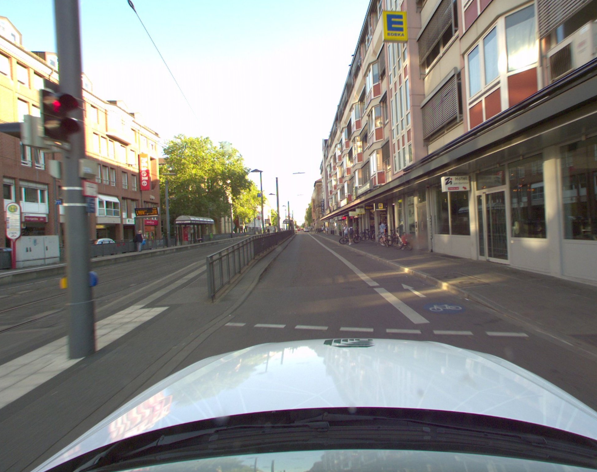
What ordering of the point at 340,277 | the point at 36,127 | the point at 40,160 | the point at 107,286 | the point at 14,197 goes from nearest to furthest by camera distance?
the point at 36,127 < the point at 340,277 < the point at 107,286 < the point at 14,197 < the point at 40,160

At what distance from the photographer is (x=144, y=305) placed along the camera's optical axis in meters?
6.98

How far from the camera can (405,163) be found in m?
13.7

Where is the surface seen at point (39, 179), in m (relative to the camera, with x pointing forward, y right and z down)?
(29.05, -21.50, -4.79)

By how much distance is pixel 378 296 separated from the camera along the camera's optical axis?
6524mm

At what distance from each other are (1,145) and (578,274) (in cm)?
3511

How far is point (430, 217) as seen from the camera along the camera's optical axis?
500 inches

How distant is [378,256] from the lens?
13.2m

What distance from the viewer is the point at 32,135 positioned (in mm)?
4126

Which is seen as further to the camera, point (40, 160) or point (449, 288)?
point (40, 160)

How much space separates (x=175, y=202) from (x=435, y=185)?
48917 mm

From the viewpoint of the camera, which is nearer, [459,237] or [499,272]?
[499,272]

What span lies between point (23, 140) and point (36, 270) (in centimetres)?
1309

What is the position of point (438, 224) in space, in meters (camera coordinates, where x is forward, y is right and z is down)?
(12.74, 6.39, -0.52)

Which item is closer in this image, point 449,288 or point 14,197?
point 449,288

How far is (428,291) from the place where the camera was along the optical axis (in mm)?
6617

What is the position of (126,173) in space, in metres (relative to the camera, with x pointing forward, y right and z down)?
(41.98, -21.46, -7.92)

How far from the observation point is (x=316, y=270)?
1072 cm

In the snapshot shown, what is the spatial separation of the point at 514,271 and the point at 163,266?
49.8 feet

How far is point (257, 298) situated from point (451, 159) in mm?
6791

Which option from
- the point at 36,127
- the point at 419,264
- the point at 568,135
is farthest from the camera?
the point at 419,264

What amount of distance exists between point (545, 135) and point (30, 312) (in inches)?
456

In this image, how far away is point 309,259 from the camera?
14202 millimetres
